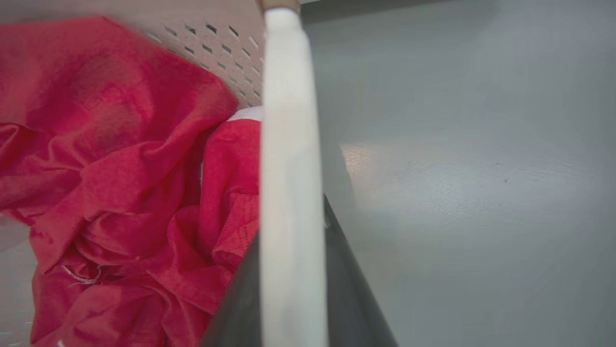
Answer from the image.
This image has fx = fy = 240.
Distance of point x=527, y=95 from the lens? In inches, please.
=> 6 inches.
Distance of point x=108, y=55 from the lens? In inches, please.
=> 5 inches.
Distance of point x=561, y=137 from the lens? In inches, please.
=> 6 inches.
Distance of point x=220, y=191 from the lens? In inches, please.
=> 6 inches.
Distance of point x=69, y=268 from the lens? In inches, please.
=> 6 inches.
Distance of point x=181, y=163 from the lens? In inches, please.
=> 6 inches.
